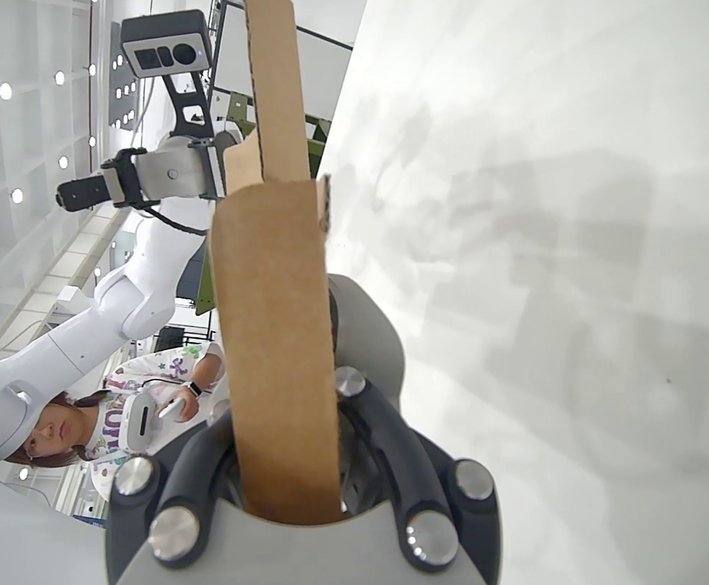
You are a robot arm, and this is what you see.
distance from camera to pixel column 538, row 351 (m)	0.20
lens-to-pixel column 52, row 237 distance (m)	5.49
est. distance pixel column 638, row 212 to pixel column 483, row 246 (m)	0.09
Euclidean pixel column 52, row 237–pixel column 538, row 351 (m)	7.77
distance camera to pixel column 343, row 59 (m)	1.35
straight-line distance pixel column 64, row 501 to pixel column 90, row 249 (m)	4.18
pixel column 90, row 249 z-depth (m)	5.73
